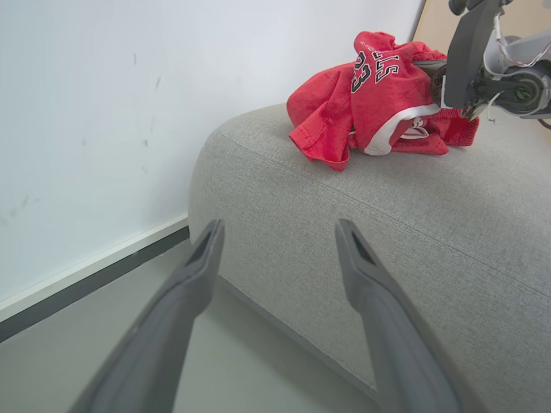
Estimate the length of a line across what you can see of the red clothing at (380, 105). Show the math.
Actual size: about 13.1 cm
Edge pixels: (369, 32), (388, 153)
Size in the image = sqrt((388 - 369)^2 + (153 - 32)^2) = 122 px
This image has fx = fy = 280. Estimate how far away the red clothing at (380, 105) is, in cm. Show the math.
Distance from the camera = focal length * actual size / size in the image = 280 * 13.1 / 122 = 30.1 cm
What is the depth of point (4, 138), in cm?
30.3
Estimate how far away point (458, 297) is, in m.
0.26
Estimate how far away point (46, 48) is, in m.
0.30
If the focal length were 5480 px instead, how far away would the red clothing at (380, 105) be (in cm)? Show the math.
Distance from the camera = focal length * actual size / size in the image = 5480 * 13.1 / 122 = 588.4 cm
